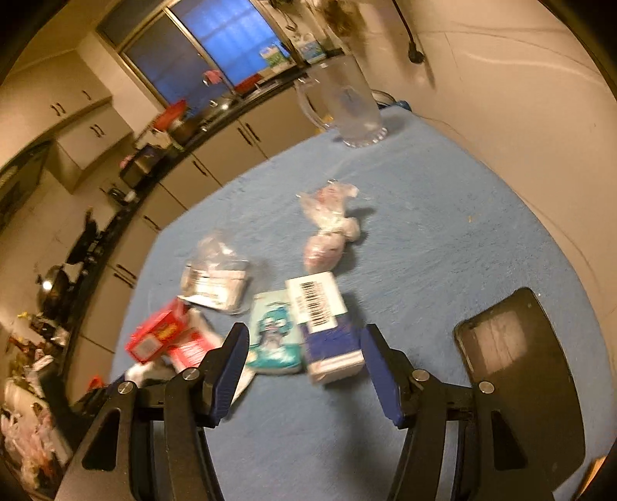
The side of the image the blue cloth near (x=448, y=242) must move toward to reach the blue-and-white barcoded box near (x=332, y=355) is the left.
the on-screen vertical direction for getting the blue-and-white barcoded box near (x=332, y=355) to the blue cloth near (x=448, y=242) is up
